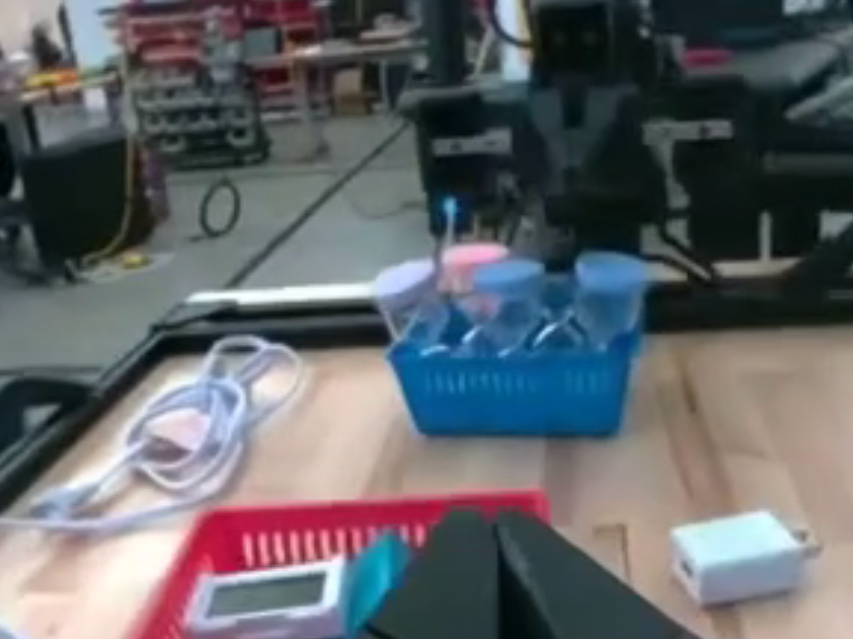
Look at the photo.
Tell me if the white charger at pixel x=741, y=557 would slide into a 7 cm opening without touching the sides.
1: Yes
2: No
1
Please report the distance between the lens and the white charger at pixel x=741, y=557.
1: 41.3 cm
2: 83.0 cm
1
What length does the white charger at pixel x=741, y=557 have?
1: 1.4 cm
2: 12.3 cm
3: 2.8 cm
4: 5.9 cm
4
